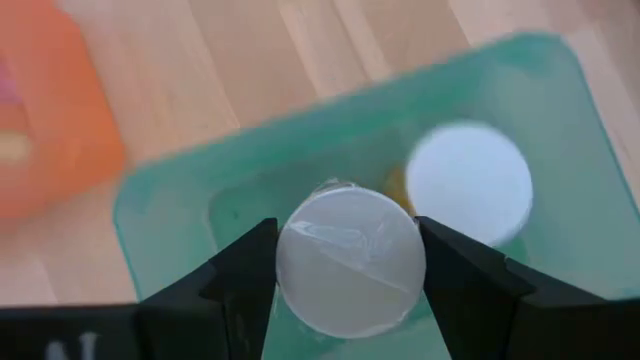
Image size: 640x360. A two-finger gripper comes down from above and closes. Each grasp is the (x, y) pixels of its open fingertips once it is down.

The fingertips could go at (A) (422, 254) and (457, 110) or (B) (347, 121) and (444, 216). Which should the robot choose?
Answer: A

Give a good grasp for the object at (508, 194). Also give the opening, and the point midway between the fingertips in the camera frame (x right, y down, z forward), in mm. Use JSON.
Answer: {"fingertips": [[430, 111], [455, 260]], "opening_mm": 64, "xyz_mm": [52, 2, 136]}

